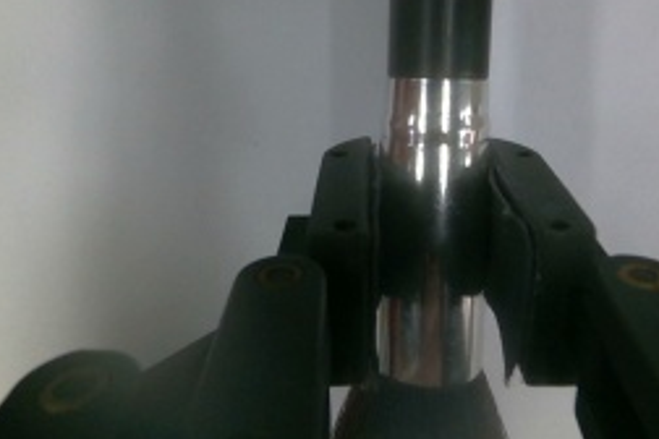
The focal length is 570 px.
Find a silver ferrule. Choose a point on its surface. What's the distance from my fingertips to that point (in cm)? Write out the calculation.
Where the fingertips would meet: at (420, 184), depth ≈ 11.2 cm
Silver ferrule: at (432, 145), depth ≈ 7.6 cm
Ahead = object depth − fingertip depth = 7.6 − 11.2 = -3.6 cm
Right of the fingertips ≈ -0.1 cm
Down from the fingertips ≈ -0.7 cm
Straight-line distance = √(ahead² + right² + down²) = √((-3.6)² + (-0.1)² + (-0.7)²) = 3.7 cm
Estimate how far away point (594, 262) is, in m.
0.066
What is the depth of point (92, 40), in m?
0.147
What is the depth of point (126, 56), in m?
0.147
